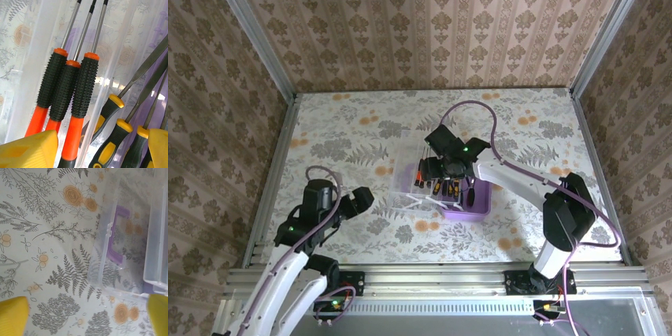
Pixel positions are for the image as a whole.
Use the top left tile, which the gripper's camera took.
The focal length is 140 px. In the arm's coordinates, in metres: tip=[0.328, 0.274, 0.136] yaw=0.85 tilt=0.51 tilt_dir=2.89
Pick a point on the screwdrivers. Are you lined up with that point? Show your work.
Screwdrivers: pixel (72, 91)
Spot straight below the gripper: (112, 122)
Gap right in the picture: about -0.023 m
Gap up in the picture: about 0.031 m
Picture right, in the arm's axes = (cos(yaw), sin(yaw)) = (cos(0.85), sin(0.85)) = (0.660, 0.751)
Picture up, in the arm's axes = (-sin(yaw), cos(yaw)) = (-0.751, 0.660)
Move = gap right * picture right + gap up * picture up = -0.023 * (0.660, 0.751) + 0.031 * (-0.751, 0.660) = (-0.038, 0.003) m
New position = tip + move = (0.328, 0.274) + (-0.038, 0.003) = (0.290, 0.277) m
Distance to move = sqrt((-0.038)^2 + 0.003^2) = 0.038 m
Lined up (within 0.02 m)? 0.038 >= 0.02, so no
